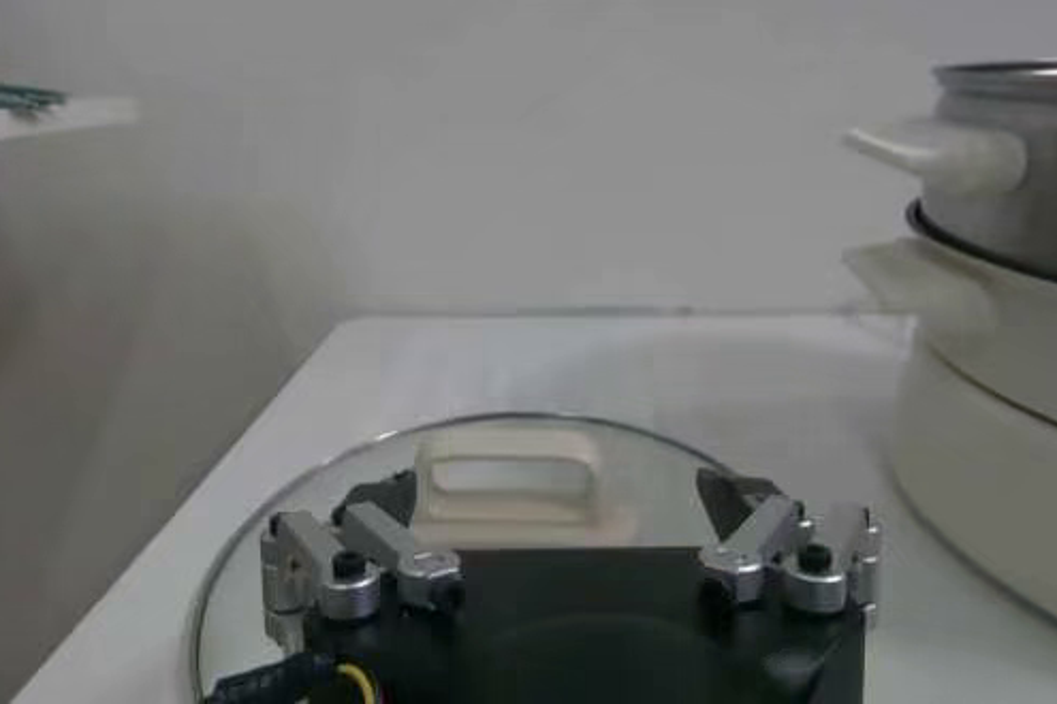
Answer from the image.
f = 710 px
Operator: How much distance separates the camera from the handle seen at column 966, row 161 (cm)?
Robot: About 27.3 cm
Operator: How big is the handle seen at column 966, row 161 along its longest side (cm)?
Robot: About 8.0 cm
